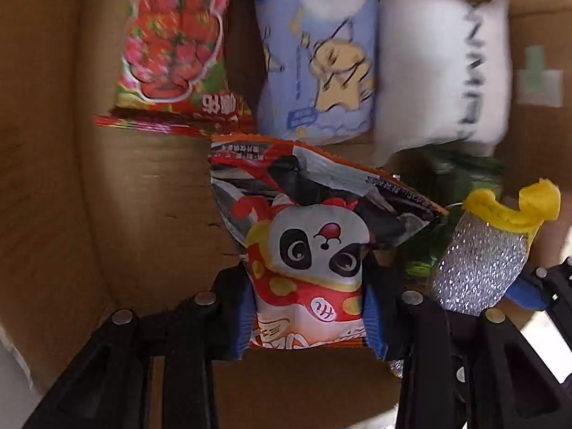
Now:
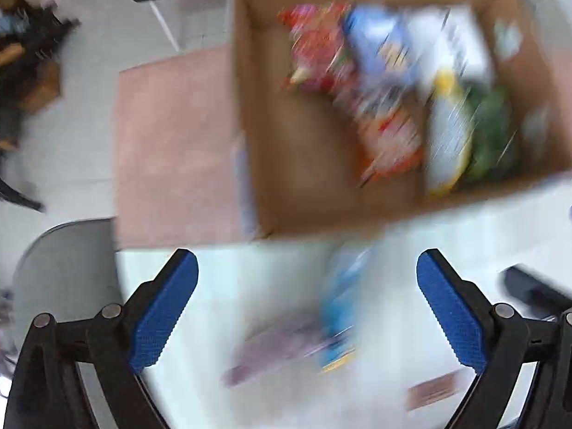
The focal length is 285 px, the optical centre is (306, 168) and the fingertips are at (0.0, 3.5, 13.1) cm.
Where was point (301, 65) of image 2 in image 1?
[133, 69]
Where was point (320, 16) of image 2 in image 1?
out of view
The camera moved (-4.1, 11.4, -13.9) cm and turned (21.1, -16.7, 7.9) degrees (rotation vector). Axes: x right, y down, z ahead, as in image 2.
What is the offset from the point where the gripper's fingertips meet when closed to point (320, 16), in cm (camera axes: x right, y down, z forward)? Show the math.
Match in image 1: out of view, so can't triangulate
Depth ≈ 29.4 cm
Right of the camera ≈ 1.7 cm
Down from the camera ≈ -17.5 cm
Offset = (right, down, depth) - fingertips = (1.7, -17.5, 29.4) - (0.0, 3.5, 13.1) = (1.7, -21.0, 16.3) cm
Between the fingers? no
